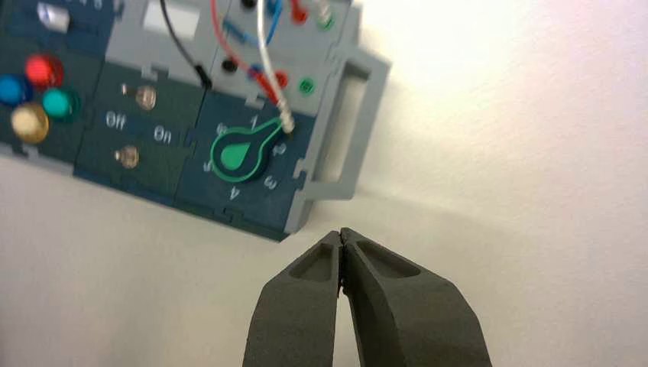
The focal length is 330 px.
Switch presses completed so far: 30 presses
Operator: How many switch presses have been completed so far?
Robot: 30 presses
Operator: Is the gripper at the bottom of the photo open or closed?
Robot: The gripper is closed, with its fingertips together.
Operator: does the spot at (x=432, y=216) sit closer to the lens than the spot at (x=271, y=140) does
Robot: No
Operator: From this vantage point, how far off is the knob located at (x=243, y=152)? Report lengths in mm. No need to be exact.
Robot: Estimated at 252 mm.
Operator: At what distance from the camera does the spot at (x=551, y=170) appear? Report lengths in mm. No need to be exact.
Robot: Approximately 333 mm.
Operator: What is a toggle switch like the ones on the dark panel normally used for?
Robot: It is used to turn an electrical circuit on or off.
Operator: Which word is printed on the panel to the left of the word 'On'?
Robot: Off
